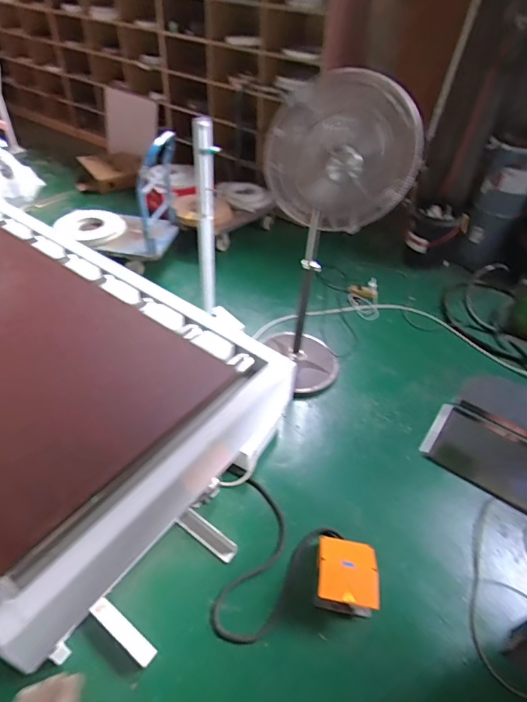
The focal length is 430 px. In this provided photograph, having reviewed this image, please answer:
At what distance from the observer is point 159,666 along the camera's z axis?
48.60 inches

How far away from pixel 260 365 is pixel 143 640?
3.016 ft

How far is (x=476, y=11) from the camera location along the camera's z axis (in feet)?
6.830

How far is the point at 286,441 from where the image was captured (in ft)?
6.001

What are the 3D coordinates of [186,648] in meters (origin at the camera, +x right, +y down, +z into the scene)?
(-0.224, 0.873, 1.265)

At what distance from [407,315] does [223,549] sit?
171.0 cm

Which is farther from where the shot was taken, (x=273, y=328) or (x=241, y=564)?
(x=273, y=328)

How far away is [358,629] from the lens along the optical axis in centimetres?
134.4

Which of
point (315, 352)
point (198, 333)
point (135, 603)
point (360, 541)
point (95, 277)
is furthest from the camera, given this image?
point (315, 352)

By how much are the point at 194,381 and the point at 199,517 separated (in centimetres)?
78.8

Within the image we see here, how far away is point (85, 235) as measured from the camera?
252.5 cm

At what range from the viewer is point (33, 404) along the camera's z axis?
892 mm

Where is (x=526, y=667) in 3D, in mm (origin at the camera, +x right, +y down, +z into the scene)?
(367, 441, 602)

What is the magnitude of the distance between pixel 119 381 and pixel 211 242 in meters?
1.140

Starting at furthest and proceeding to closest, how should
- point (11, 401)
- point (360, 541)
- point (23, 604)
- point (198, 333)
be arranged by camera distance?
point (360, 541) → point (198, 333) → point (11, 401) → point (23, 604)

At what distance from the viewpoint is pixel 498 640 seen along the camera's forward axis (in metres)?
1.378

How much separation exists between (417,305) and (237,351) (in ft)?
6.015

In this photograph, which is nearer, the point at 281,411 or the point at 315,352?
the point at 281,411

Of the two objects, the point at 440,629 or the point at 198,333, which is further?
the point at 440,629

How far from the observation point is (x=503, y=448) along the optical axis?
0.792m

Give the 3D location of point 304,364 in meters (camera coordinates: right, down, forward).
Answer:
(0.193, 0.062, 2.038)

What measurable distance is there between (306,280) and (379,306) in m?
0.864

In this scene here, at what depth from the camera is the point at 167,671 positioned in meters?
1.230
